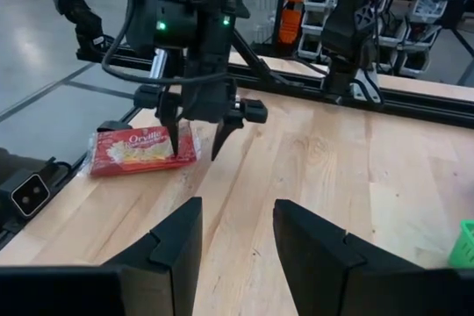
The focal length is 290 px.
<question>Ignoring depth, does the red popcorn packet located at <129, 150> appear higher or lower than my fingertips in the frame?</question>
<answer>higher</answer>
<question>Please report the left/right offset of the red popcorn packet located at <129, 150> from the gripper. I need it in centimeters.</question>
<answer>13.7 cm to the left</answer>
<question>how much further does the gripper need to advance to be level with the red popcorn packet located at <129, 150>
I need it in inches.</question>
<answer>12.9 in</answer>
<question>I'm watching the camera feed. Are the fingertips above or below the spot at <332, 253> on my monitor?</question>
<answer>above</answer>
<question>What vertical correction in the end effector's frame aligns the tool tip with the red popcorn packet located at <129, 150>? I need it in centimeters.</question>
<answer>8.7 cm down</answer>
